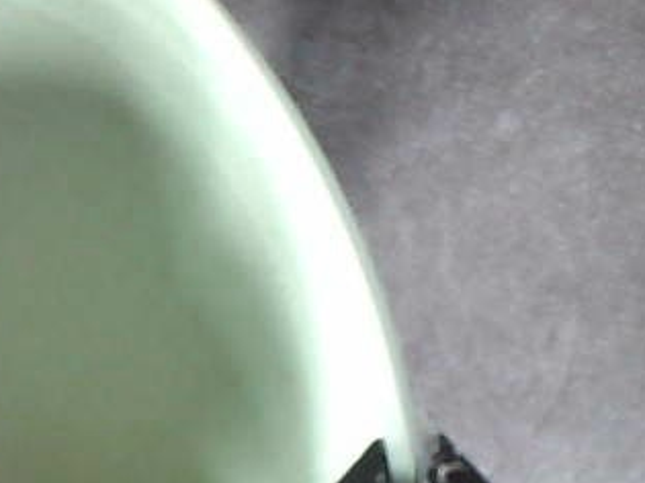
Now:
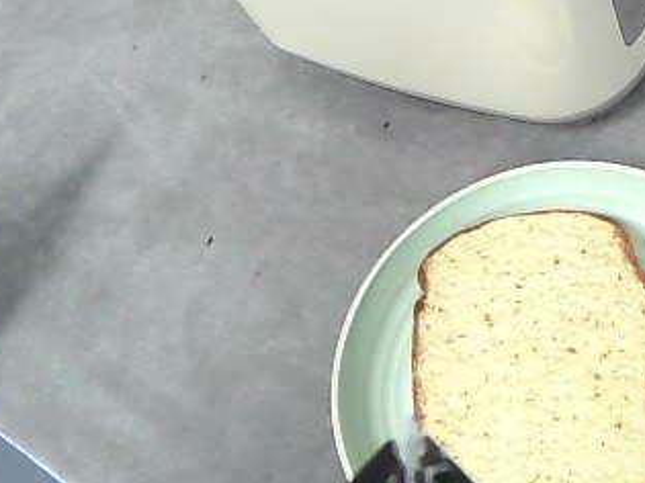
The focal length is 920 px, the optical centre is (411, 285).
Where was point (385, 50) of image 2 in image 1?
out of view
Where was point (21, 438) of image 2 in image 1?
out of view
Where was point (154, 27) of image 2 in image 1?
out of view
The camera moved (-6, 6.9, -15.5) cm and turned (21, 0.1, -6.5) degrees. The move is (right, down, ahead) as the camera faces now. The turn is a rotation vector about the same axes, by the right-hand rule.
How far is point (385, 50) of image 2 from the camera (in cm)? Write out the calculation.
In image 1: out of view, so can't triangulate
Depth ≈ 46.8 cm
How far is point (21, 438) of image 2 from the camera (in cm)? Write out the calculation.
In image 1: out of view, so can't triangulate
Depth ≈ 52.8 cm
